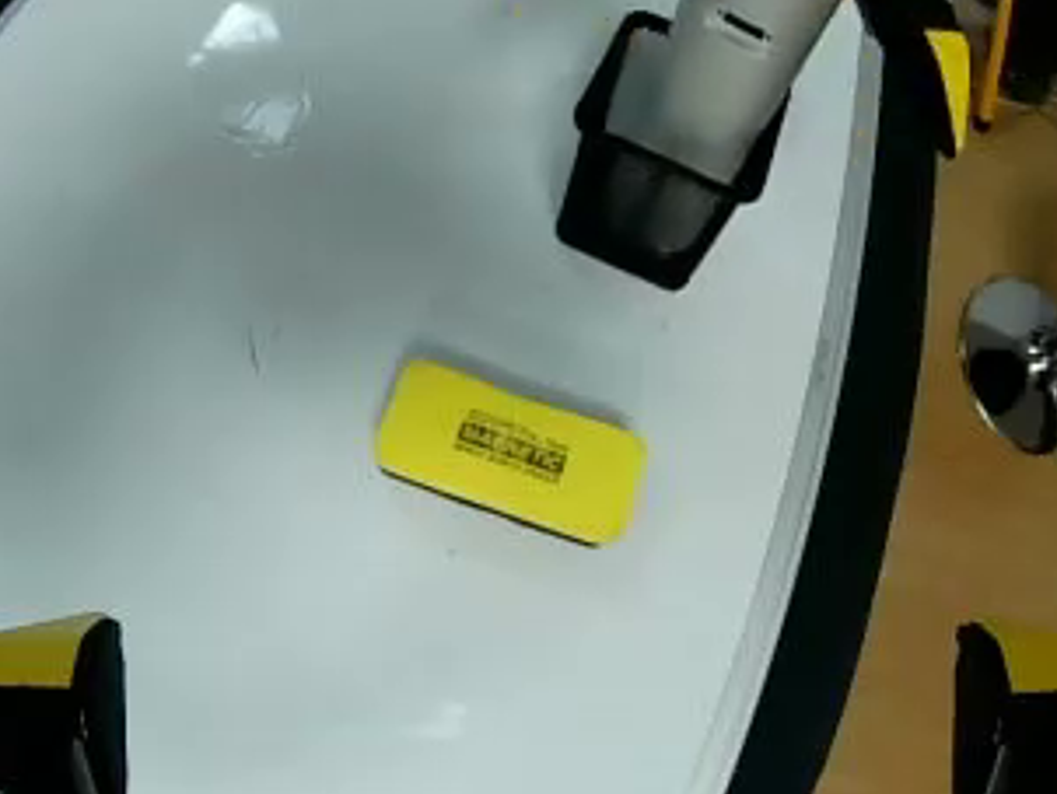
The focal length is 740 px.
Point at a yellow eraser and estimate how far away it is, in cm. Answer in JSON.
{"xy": [558, 470], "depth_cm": 29.8}
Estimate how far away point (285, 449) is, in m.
0.316
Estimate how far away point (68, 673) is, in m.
0.080
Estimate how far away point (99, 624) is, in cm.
9.5
